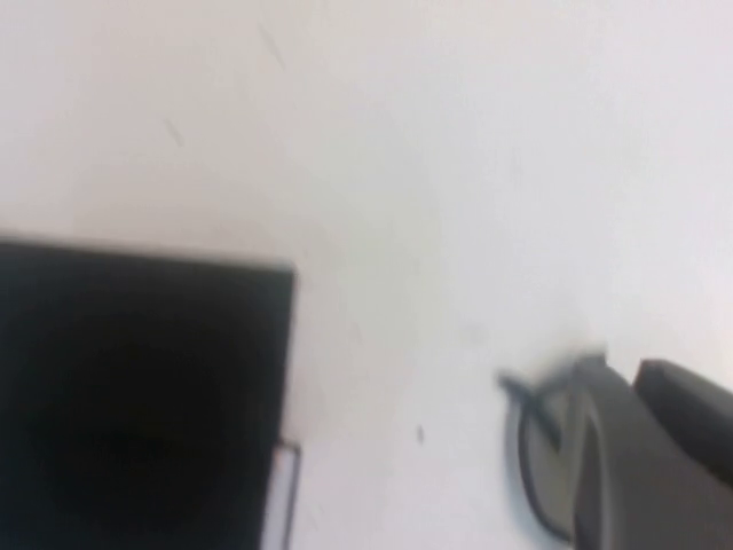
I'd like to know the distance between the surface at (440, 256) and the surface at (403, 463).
9.5 cm.

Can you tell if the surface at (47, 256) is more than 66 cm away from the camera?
Nope.

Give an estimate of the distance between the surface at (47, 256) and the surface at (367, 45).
18.3 cm.

